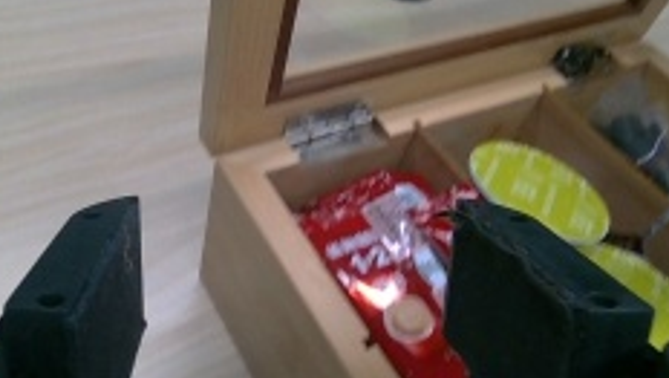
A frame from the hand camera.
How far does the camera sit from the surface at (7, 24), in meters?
0.34
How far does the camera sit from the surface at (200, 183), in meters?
0.30
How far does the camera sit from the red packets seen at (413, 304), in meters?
0.19
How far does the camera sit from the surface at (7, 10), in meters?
0.35
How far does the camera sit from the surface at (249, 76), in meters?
0.20
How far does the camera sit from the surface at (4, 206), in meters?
0.26
